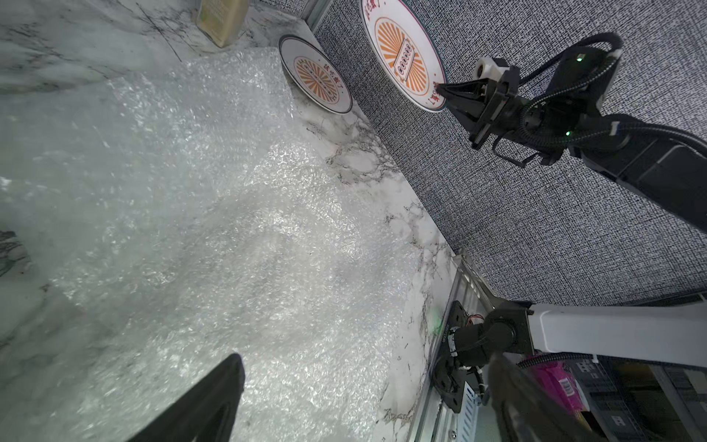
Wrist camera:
Q1. Quick one: in the image, is the bubble wrap at pixel (195, 231) right of the top plate at pixel (401, 43) or left of it?
A1. left

Q2. Quick question: up or down in the image to get the gripper closer to the top plate at pixel (401, 43)?
A2. up

Q3. On the screen, to get to the bubble wrap at pixel (195, 231), which vertical direction does the top plate at pixel (401, 43) need to take?
A3. down

